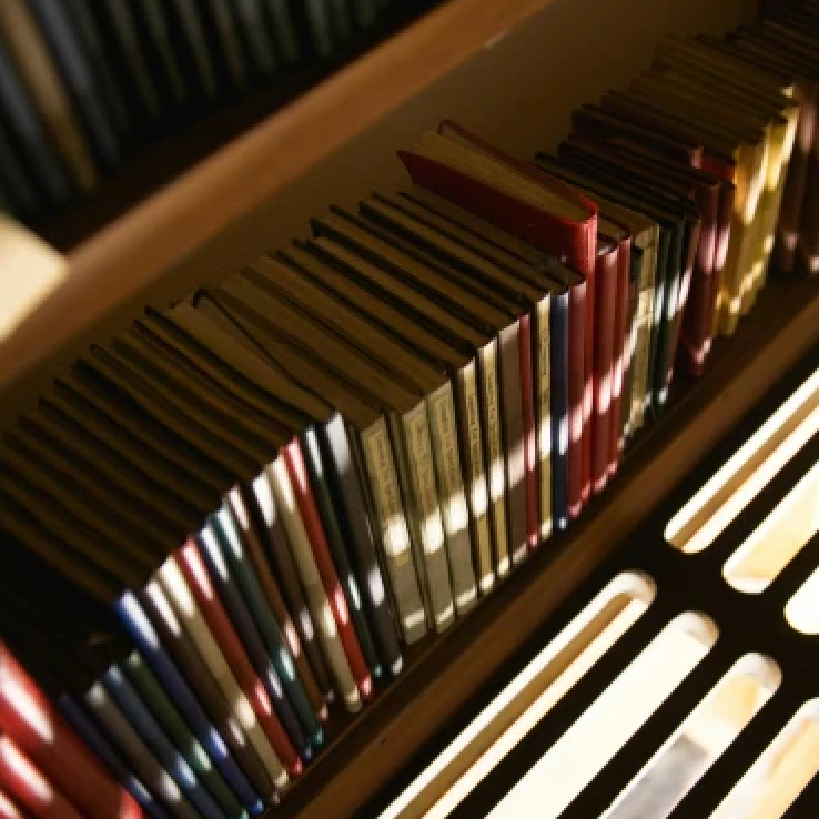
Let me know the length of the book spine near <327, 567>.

Approximately 18.6 cm.

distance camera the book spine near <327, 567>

Approximately 95.8 cm.

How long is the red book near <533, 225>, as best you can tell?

Approximately 30.4 cm.

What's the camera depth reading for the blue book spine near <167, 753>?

Approximately 91.5 cm.

